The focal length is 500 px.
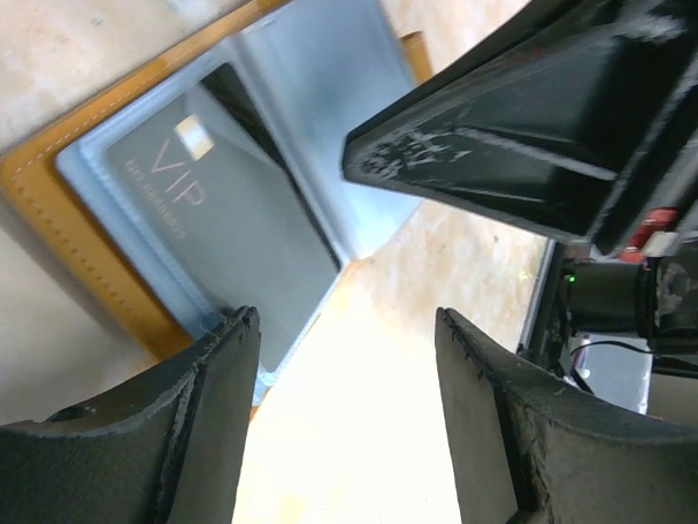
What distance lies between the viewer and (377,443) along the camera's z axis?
9.09 inches

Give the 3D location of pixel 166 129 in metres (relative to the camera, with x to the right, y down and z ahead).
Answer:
(-0.049, -0.035, 0.132)

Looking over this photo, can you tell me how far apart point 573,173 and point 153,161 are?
4.88 inches

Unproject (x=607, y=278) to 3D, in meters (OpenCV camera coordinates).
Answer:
(0.208, 0.013, 0.398)

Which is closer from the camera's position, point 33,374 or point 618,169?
point 33,374

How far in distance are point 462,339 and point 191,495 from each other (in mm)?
67

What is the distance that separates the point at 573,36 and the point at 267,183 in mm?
96

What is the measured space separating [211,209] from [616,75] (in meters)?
0.120

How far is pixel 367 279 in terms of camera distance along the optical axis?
0.222 m

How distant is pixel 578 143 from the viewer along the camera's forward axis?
0.148 m

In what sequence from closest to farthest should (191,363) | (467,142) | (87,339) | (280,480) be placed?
(191,363)
(87,339)
(467,142)
(280,480)

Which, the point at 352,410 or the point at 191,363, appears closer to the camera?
the point at 191,363

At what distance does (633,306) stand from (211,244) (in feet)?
1.167

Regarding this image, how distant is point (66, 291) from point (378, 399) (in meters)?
0.149

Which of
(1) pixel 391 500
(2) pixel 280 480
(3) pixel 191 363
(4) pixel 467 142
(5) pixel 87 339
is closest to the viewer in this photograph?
(3) pixel 191 363

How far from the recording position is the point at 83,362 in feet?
0.413

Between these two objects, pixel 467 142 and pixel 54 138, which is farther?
pixel 467 142

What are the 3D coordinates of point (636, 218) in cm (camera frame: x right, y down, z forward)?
(8.1, -1.2, 14.0)

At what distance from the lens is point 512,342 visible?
1.201ft

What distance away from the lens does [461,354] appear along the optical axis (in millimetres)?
115

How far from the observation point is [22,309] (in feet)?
0.377

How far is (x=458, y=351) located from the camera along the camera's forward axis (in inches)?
4.68

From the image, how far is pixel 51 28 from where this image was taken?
0.118 metres
